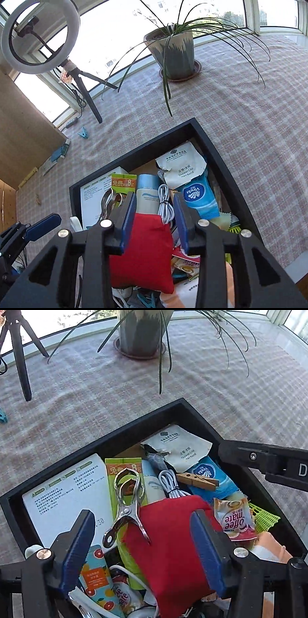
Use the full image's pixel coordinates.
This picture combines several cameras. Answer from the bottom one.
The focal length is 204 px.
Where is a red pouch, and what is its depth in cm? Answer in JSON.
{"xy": [170, 553], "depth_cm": 18.2}
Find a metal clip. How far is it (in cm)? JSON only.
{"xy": [127, 503], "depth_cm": 22.7}
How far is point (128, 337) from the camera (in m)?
0.420
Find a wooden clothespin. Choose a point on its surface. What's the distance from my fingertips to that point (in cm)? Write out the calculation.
Where the fingertips would meet: pixel (143, 511), depth ≈ 13.1 cm
Wooden clothespin: pixel (198, 481), depth ≈ 26.3 cm
Ahead = object depth - fingertip depth = 26.3 - 13.1 = 13.2 cm
Right of the fingertips ≈ 7.2 cm
Down from the fingertips ≈ -0.4 cm
Distance = √(ahead² + right² + down²) = √(13.2² + 7.2² + (-0.4)²) = 15.0 cm
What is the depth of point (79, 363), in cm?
40.9
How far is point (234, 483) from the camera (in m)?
0.293
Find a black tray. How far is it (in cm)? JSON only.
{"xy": [94, 447], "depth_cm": 26.7}
